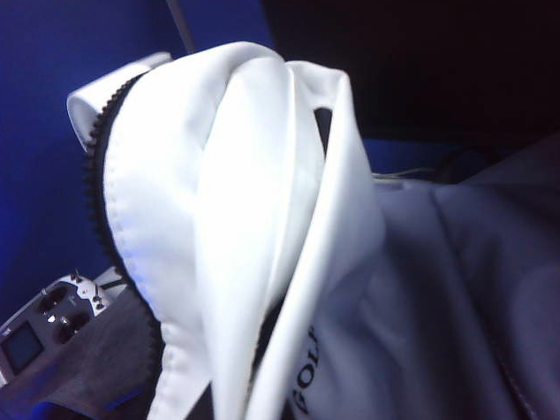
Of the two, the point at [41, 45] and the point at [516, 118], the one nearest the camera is the point at [516, 118].
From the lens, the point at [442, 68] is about 13 inches away.
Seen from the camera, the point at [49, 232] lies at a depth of 25 inches.
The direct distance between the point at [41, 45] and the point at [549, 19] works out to 24 inches.
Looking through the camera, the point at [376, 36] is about 13 inches away.
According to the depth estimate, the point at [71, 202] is 25 inches from the camera.
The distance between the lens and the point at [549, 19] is 10 inches.
